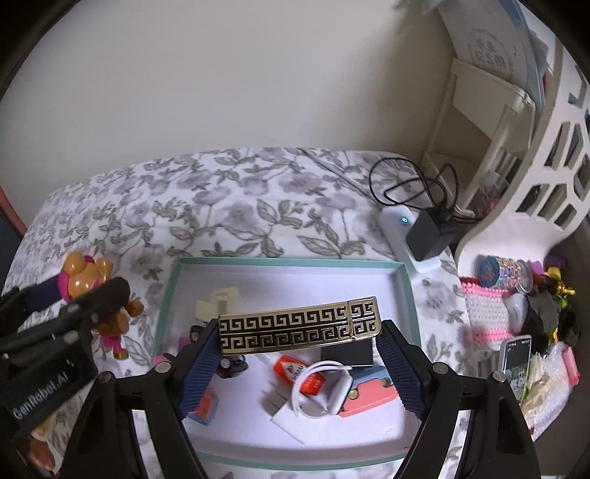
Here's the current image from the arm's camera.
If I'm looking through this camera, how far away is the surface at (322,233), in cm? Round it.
32 cm
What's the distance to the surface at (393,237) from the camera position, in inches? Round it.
12 in
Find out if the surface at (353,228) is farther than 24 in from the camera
No
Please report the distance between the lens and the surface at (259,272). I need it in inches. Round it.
11 in
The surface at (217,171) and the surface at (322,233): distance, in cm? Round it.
25 cm
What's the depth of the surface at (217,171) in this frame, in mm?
404 mm
